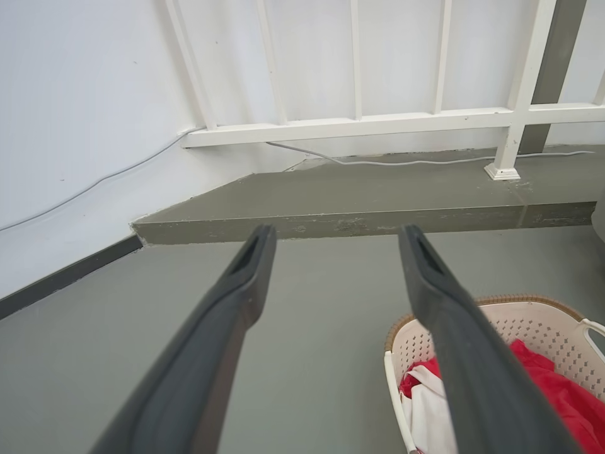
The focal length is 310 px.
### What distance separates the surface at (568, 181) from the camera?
around 0.753 meters

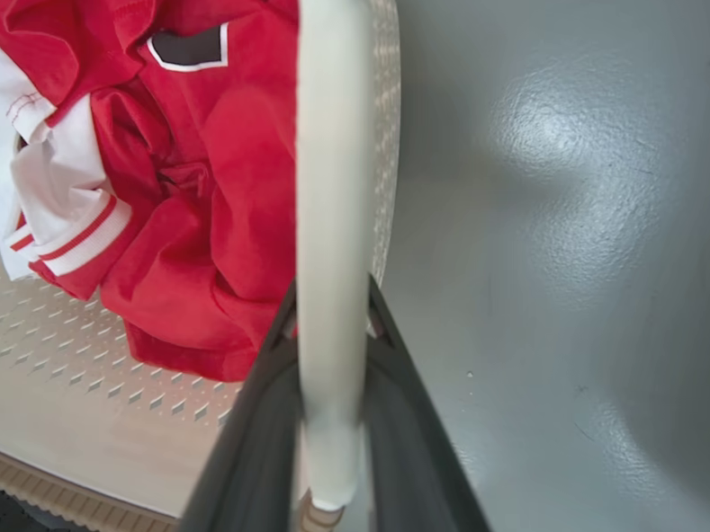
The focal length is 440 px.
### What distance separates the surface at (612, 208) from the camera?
around 0.182 meters

